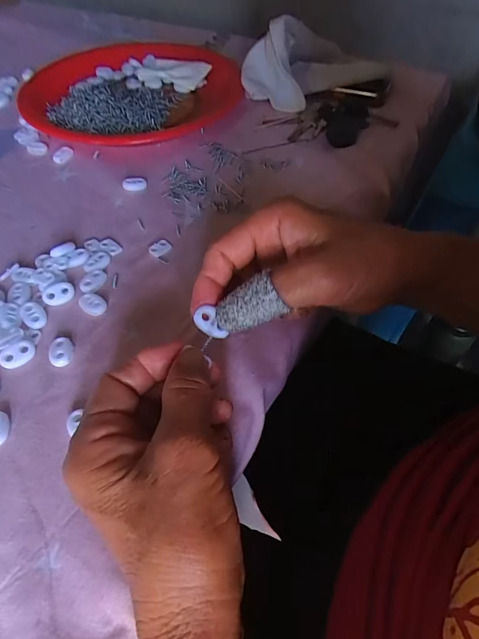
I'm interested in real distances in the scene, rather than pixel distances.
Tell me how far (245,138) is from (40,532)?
1.325 ft

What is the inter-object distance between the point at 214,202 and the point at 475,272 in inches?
8.75

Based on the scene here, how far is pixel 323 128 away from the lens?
1.478 feet

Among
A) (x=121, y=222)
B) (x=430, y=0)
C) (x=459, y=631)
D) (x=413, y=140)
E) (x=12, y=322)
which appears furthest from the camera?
(x=430, y=0)

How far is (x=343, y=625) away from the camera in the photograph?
0.157 m

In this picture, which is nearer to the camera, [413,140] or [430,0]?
[413,140]

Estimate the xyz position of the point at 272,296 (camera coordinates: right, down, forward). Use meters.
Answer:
(0.017, -0.012, 0.207)

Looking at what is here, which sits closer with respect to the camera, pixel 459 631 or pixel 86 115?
pixel 459 631

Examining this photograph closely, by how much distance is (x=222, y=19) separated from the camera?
793 mm

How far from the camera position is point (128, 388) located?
20.4 centimetres

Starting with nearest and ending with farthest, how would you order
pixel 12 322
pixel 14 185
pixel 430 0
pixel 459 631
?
pixel 459 631, pixel 12 322, pixel 14 185, pixel 430 0

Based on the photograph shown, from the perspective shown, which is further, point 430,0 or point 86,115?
point 430,0

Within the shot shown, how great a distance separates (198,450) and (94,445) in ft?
0.155

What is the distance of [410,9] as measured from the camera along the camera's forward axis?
768 mm

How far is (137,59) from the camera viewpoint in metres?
0.535

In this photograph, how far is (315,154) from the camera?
415mm

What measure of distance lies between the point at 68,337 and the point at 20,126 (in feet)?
1.066

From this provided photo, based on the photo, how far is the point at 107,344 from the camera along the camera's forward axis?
27.6 centimetres

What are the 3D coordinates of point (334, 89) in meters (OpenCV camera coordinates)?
(0.114, -0.278, 0.482)

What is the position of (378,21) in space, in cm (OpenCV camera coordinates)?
(26.2, -56.4, 75.6)

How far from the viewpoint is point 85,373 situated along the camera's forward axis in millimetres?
262

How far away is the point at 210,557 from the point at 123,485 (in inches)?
1.74

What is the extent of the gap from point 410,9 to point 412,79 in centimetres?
39.5
